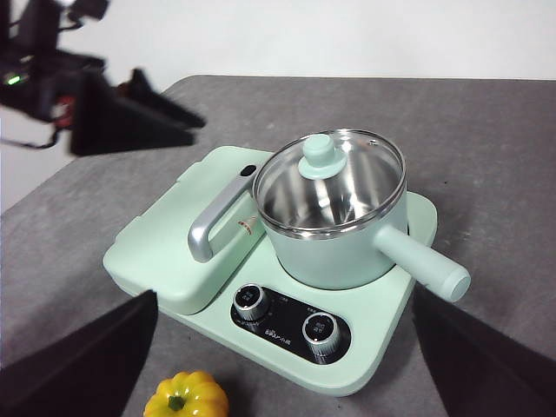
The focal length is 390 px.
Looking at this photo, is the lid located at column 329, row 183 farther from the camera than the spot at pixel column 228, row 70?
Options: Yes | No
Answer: No
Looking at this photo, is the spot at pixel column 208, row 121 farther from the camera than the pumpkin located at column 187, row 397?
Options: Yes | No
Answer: Yes
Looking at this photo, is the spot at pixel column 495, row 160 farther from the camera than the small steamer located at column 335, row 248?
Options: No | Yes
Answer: Yes
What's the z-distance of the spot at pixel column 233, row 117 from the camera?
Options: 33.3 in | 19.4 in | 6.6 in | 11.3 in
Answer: 33.3 in
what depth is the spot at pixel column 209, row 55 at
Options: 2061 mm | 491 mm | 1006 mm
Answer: 1006 mm
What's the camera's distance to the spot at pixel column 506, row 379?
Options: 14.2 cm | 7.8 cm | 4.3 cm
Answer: 7.8 cm
